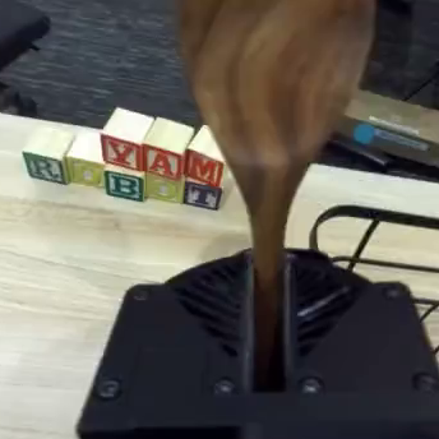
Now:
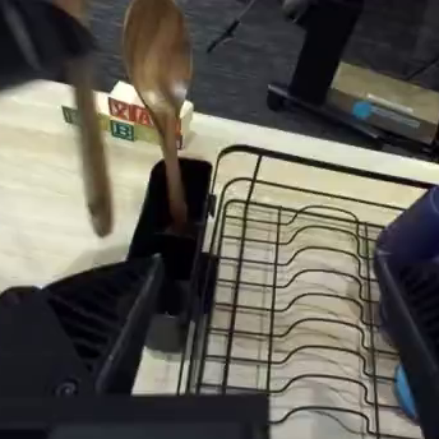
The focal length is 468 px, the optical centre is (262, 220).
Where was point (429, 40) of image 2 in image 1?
[420, 58]
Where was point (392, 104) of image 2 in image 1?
[396, 126]
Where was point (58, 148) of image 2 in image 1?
[21, 223]
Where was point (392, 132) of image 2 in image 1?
[398, 156]
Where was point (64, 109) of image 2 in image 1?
[27, 156]
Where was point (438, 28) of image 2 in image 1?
[427, 46]
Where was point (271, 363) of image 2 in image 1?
out of view
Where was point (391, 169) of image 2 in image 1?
out of view
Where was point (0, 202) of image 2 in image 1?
out of view
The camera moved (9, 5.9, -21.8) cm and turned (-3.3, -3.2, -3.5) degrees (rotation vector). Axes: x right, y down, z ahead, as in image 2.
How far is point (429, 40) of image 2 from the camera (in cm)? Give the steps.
Same point in image 1: (420, 58)
Lens distortion: small
With the camera's turn undone = (420, 58) rotated by (3.3, 3.2, 3.5) degrees = (464, 35)
Shift in x = 464 − 429 = 35 px
Pixels from centre = 464 − 262 = 202 px
Depth = (focal length × move right − pixels from centre × move ahead) / shift = (468 × 9 − 202 × (-21.8)) / 35 = (4212 − (-4403.6)) / 35 = 8615.6 / 35 = 246.2 cm
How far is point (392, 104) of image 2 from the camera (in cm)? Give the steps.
Same point in image 1: (396, 126)
Lens distortion: small
With the camera's turn undone = (396, 126) rotated by (3.3, 3.2, 3.5) degrees = (433, 105)
Shift in x = 433 − 392 = 41 px
Pixels from centre = 433 − 262 = 171 px
Depth = (focal length × move right − pixels from centre × move ahead) / shift = (468 × 9 − 171 × (-21.8)) / 41 = (4212 − (-3727.8)) / 41 = 7939.8 / 41 = 193.7 cm
